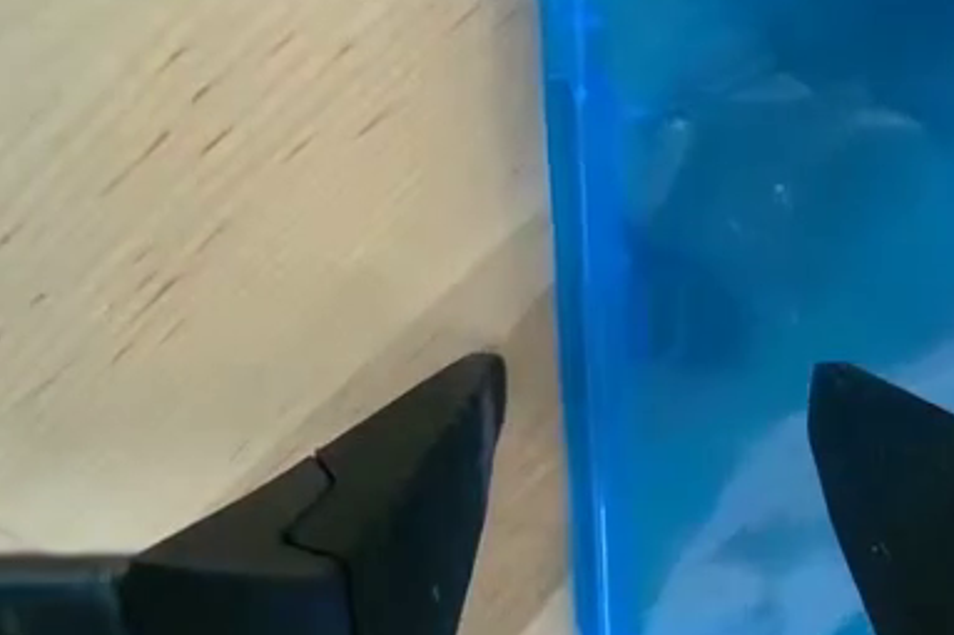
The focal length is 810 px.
sideways and vertical correction to aim the gripper at the blue case seen at [895, 3]? Reply in plain English. -> Roughly 36 millimetres right and 51 millimetres up.
How much reach is still needed along the approach axis to get level with the blue case seen at [895, 3]? Reply in plain English. -> 33 millimetres.
